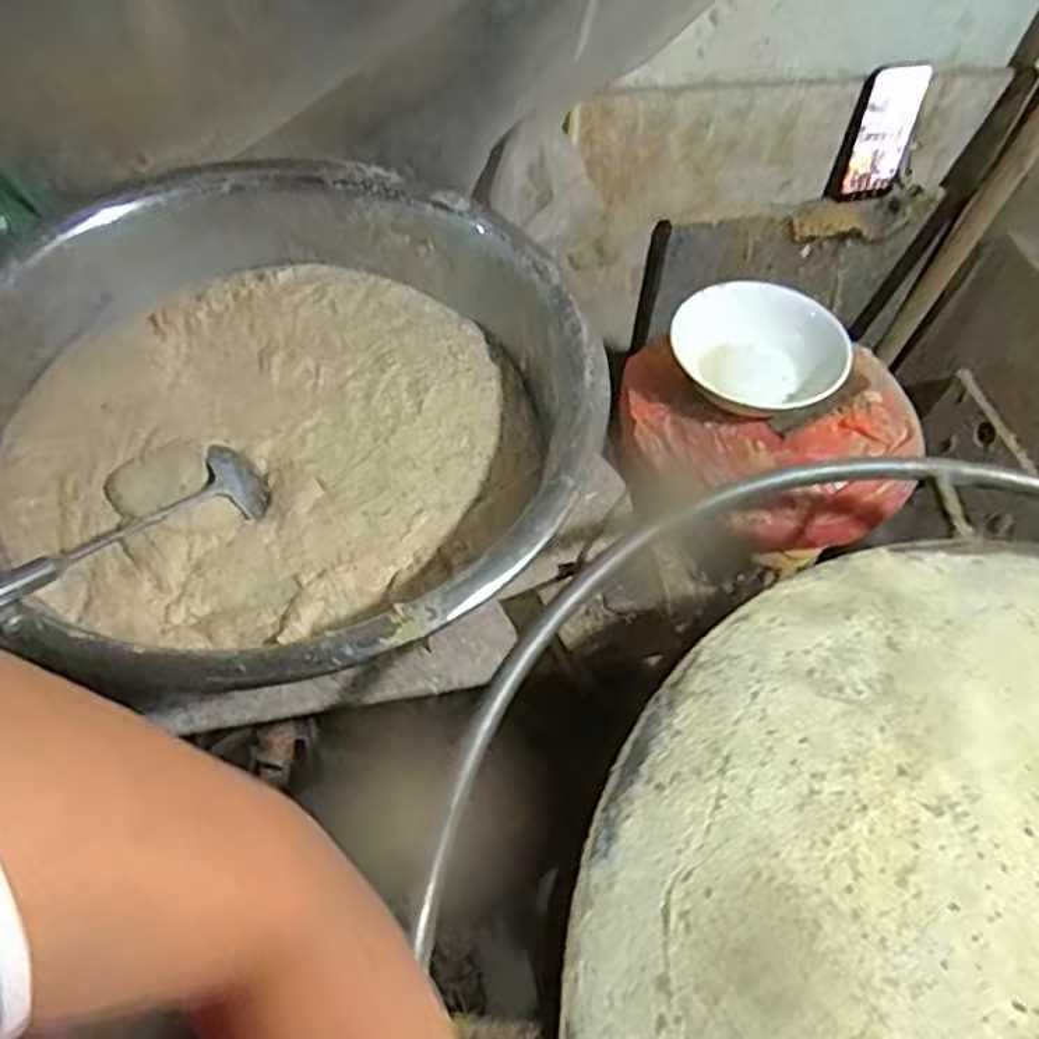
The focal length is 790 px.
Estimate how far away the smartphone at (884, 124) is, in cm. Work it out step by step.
Edge pixels: (904, 64), (853, 201)
Physical size across the view ≈ 18.1 cm
Size in the image = √((904 - 853)² + (201 - 64)²) = 146 px
Distance = focal length × physical size / size in the image = 790 × 18.1 / 146 = 97.9 cm
